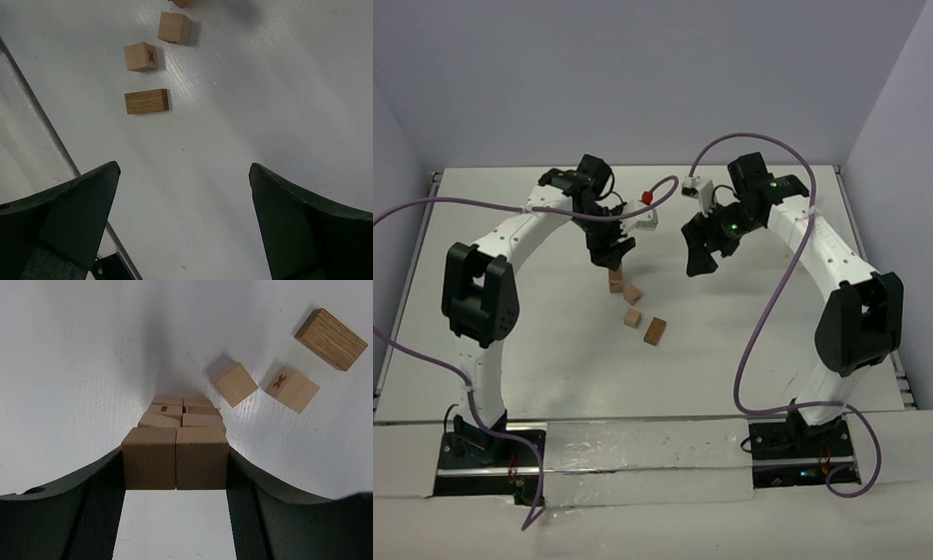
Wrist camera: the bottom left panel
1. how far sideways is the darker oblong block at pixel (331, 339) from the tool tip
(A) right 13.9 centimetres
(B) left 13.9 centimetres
(A) right 13.9 centimetres
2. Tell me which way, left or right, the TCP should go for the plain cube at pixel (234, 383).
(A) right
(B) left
(A) right
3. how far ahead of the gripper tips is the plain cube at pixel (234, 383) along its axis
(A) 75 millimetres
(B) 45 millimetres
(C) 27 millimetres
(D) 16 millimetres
(A) 75 millimetres
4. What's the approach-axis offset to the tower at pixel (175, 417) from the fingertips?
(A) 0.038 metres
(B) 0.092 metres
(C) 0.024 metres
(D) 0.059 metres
(A) 0.038 metres
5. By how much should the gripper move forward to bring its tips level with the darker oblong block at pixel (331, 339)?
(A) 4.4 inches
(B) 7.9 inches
(A) 4.4 inches
